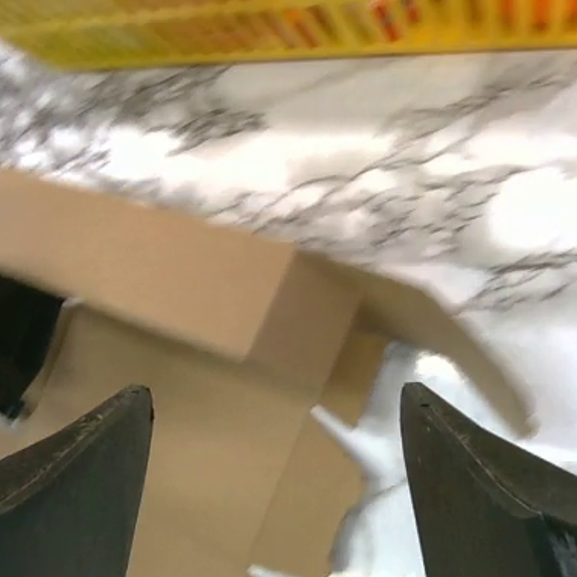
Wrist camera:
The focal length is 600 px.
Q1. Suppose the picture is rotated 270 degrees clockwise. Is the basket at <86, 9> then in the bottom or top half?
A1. bottom

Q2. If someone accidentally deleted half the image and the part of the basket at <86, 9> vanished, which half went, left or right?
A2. left

